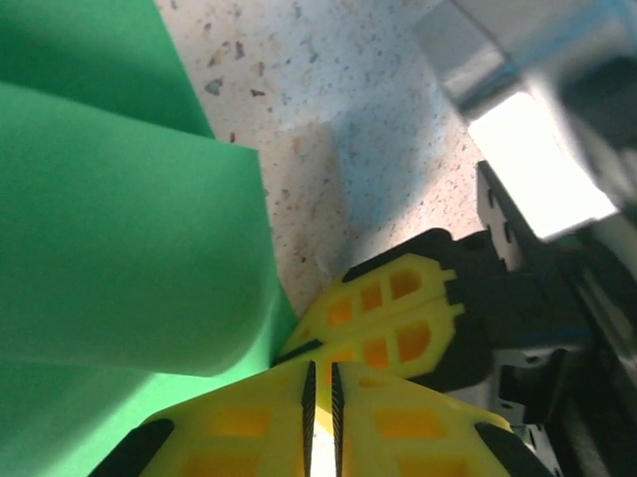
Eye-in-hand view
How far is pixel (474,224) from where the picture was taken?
It's 0.268 meters away.
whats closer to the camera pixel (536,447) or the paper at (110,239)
The paper at (110,239), by the look of it.
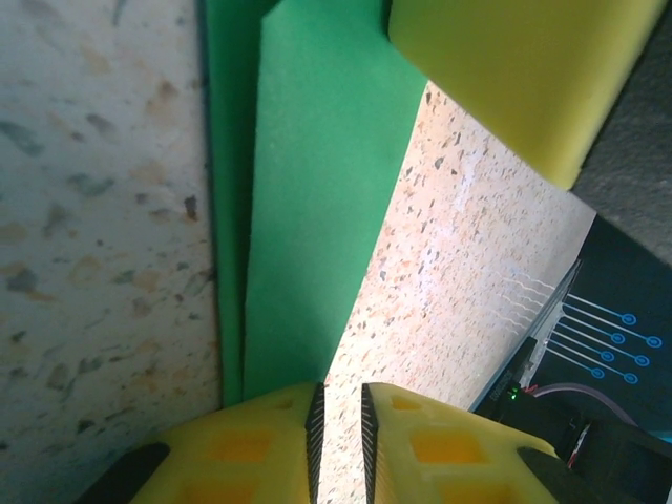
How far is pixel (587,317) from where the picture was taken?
It's 0.628 meters away.
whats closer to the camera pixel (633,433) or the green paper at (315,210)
The green paper at (315,210), by the look of it.
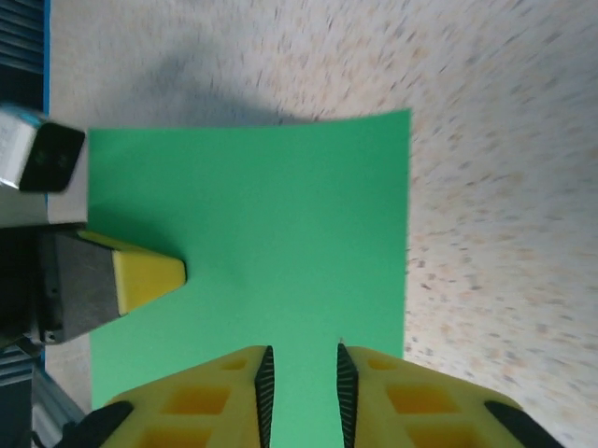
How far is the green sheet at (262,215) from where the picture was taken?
It's 0.208 meters away.
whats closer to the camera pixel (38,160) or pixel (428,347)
Pixel (428,347), by the look of it.
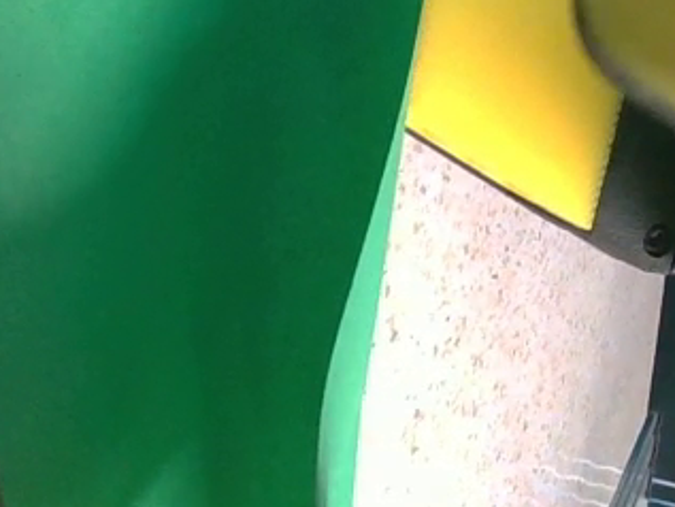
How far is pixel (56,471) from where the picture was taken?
It's 0.091 meters away.
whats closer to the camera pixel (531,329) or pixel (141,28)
Pixel (141,28), by the look of it.
